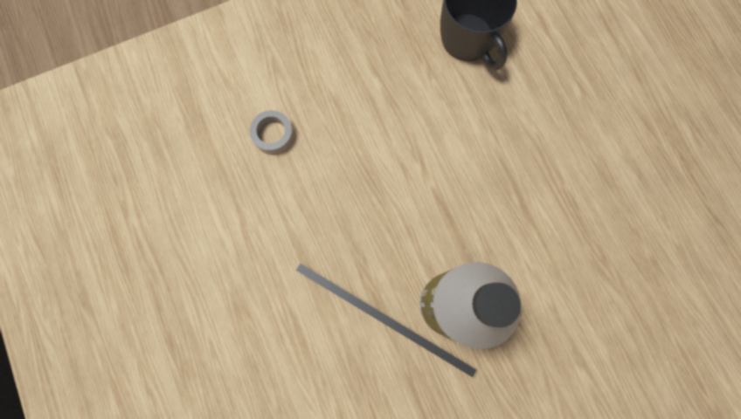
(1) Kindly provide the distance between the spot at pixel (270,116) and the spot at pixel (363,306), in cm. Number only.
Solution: 23.5
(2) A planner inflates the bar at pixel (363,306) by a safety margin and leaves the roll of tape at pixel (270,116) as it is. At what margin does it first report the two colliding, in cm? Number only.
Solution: 12.9
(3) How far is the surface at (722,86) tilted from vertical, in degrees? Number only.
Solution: 90
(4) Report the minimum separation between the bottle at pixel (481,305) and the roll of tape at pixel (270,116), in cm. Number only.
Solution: 21.8
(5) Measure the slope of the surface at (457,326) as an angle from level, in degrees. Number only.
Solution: 61
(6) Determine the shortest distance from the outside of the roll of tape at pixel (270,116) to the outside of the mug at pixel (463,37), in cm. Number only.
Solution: 20.0
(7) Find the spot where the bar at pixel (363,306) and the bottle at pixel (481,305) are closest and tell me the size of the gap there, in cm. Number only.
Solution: 1.1
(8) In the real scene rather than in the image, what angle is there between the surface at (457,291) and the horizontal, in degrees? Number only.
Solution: 61
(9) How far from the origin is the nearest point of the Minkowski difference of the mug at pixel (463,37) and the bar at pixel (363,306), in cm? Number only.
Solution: 29.5
